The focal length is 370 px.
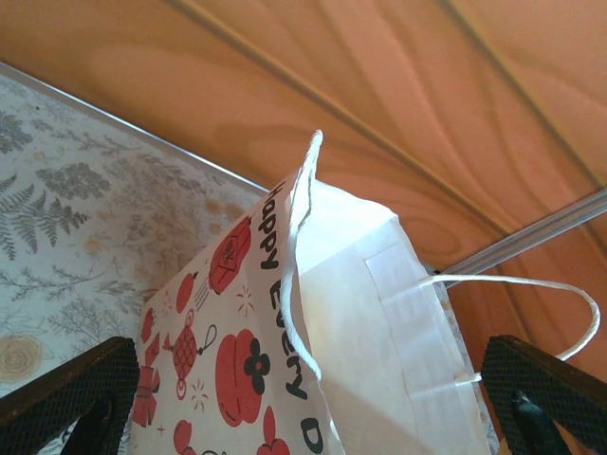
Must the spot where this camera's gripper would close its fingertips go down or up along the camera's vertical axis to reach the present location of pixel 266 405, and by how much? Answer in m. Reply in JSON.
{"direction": "down", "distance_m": 0.066}

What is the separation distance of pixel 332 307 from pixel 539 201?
2.164 ft

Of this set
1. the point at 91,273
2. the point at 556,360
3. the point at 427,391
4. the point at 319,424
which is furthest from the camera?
the point at 91,273

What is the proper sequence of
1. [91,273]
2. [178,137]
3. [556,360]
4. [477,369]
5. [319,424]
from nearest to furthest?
[556,360]
[319,424]
[91,273]
[178,137]
[477,369]

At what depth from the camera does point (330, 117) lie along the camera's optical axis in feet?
1.934

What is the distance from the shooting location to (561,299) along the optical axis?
30.42 inches

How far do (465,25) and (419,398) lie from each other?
0.470 metres

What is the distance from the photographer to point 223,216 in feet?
1.821

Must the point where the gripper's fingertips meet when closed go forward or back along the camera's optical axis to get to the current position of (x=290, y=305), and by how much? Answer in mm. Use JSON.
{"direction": "forward", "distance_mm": 93}

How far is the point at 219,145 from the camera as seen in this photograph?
1.992ft

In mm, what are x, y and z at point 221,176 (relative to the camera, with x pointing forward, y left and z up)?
(603, 134, 81)

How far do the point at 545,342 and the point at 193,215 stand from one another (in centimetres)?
75.1

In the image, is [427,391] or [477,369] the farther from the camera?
[477,369]

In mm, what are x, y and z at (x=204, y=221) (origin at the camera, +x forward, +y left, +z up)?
(525, 141, 7)

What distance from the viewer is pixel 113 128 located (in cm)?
50.5

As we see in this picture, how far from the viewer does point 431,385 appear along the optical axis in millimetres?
270

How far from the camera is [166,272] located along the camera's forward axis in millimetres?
444

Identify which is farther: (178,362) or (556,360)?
(178,362)

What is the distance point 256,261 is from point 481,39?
1.570ft

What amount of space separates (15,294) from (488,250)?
92.4cm

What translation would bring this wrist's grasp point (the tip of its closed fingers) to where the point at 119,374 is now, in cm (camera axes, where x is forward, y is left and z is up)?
(-0.9, 4.6, -0.2)

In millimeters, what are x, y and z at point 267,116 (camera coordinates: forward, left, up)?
(576, 56, 172)

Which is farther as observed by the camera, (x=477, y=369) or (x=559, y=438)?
(x=477, y=369)

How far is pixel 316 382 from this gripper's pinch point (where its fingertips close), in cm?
8.3

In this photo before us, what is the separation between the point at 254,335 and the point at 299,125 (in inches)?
17.24

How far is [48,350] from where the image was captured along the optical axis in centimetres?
32.6

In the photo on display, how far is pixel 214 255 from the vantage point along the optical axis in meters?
0.286
